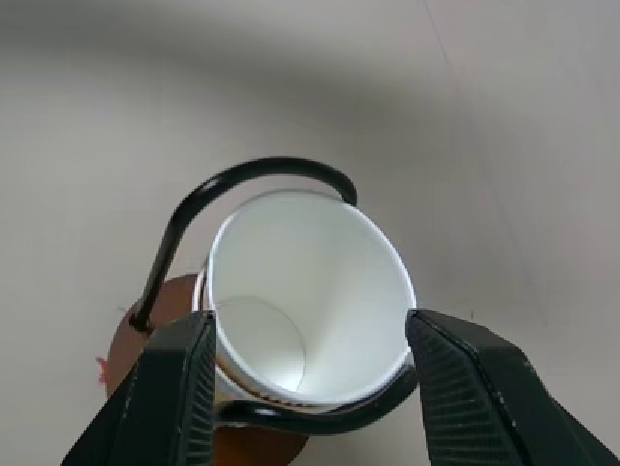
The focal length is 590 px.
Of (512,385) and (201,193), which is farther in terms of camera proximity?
(201,193)

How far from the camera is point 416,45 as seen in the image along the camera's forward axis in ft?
1.49

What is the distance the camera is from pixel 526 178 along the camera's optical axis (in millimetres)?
431

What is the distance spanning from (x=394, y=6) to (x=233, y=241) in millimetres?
318

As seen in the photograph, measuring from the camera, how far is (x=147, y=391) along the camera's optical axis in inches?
2.77

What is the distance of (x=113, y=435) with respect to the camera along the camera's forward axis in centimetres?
6.5

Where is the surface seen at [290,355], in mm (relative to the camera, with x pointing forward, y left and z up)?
(258, 9, -53)

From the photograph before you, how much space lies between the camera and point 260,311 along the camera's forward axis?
0.26 metres

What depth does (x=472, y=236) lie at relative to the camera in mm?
385

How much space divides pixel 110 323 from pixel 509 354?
22.9 centimetres

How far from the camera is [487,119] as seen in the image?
1.458 feet

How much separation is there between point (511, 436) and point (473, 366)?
0.039 feet

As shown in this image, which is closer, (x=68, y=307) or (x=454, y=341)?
(x=454, y=341)

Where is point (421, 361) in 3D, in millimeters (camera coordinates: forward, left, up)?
(97, -18, -21)

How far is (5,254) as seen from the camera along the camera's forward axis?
26.8 cm

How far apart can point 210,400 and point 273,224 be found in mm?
135

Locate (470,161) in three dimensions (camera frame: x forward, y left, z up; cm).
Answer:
(41.7, -10.8, 4.8)

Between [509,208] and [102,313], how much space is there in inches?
10.79

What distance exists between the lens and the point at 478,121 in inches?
17.31

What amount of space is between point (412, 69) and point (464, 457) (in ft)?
1.29
